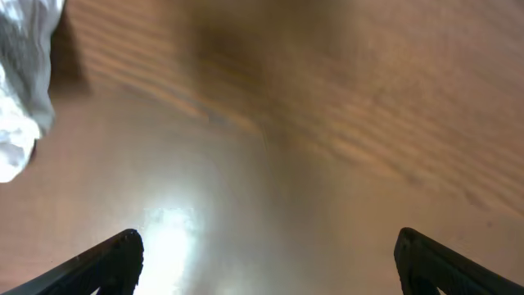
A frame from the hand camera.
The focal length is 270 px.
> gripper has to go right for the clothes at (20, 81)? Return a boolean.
False
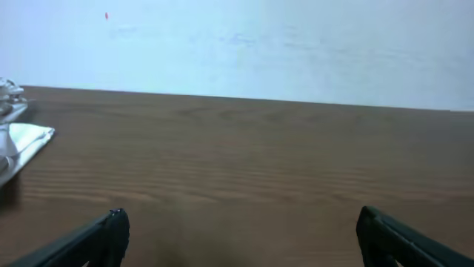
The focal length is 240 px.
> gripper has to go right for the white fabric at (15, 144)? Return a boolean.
False
